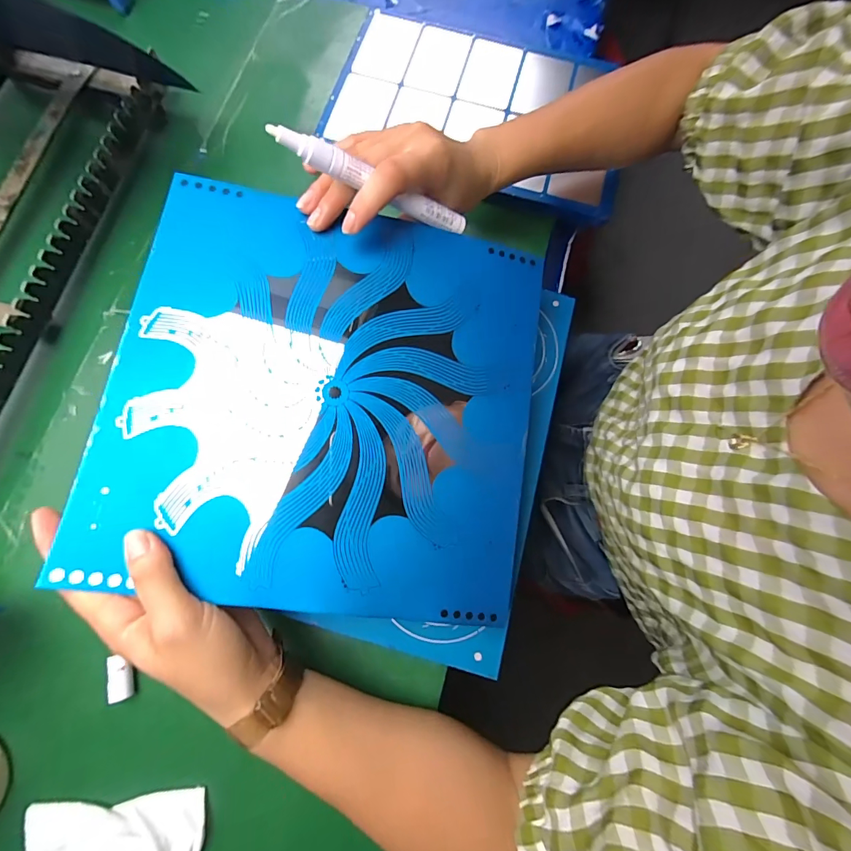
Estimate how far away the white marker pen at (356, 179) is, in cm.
25.2
